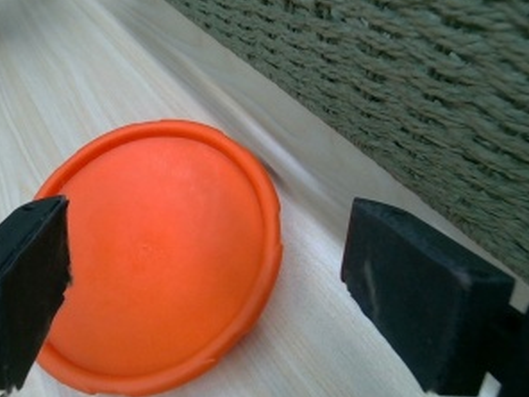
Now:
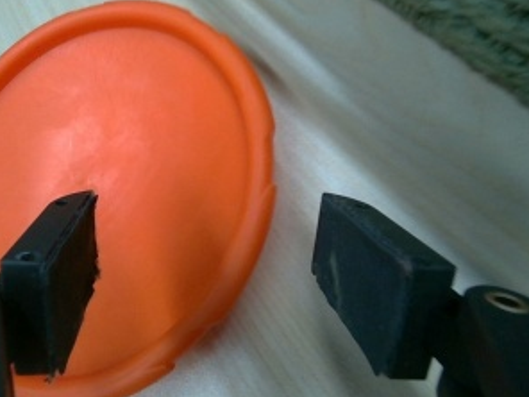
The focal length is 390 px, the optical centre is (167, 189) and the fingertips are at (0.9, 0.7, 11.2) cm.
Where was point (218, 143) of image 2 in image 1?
[242, 217]
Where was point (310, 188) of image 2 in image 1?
[305, 251]
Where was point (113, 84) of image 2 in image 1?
[163, 174]
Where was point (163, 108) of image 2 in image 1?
[201, 192]
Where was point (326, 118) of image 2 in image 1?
[311, 206]
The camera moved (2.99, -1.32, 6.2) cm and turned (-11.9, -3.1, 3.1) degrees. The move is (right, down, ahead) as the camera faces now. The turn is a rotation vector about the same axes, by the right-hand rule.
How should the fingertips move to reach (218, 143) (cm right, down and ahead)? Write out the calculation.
In image 1: (242, 217)
Lens distortion: small
With the camera's turn undone = (242, 217) rotated by (11.9, 3.1, -3.1) degrees = (264, 131)
Parallax in x = 264 − 218 = 46 px
Pixels from centre = 264 − 167 = 97 px
Depth = (focal length × move right − pixels from centre × move ahead) / parallax = (390 × 2.99 − 97 × 6.2) / 46 = (1166.1 − 601.4) / 46 = 564.7 / 46 = 12.3 cm
Right of the camera = (x − centre x) × depth / focal length = (218 − 167) × 12.3 / 390 = 1.6 cm
Down from the camera = (y − centre y) × depth / focal length = (143 − 189) × 12.3 / 390 = -1.5 cm
Offset = (right, down, depth) − fingertips = (1.6, -1.5, 12.3) − (0.9, 0.7, 11.2) = (0.7, -2.2, 1.1) cm
Between the fingers? no
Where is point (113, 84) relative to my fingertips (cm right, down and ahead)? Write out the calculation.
In image 1: (163, 174)
Lens distortion: small
With the camera's turn undone = (163, 174) rotated by (11.9, 3.1, -3.1) degrees = (181, 91)
Parallax in x = 181 − 113 = 68 px
Pixels from centre = 181 − 167 = 14 px
Depth = (focal length × move right − pixels from centre × move ahead) / parallax = (390 × 2.99 − 14 × 6.2) / 68 = (1166.1 − 86.8) / 68 = 1079.3 / 68 = 15.9 cm
Right of the camera = (x − centre x) × depth / focal length = (113 − 167) × 15.9 / 390 = -2.2 cm
Down from the camera = (y − centre y) × depth / focal length = (84 − 189) × 15.9 / 390 = -4.3 cm
Offset = (right, down, depth) − fingertips = (-2.2, -4.3, 15.9) − (0.9, 0.7, 11.2) = (-3.1, -5.0, 4.7) cm
Between the fingers? no
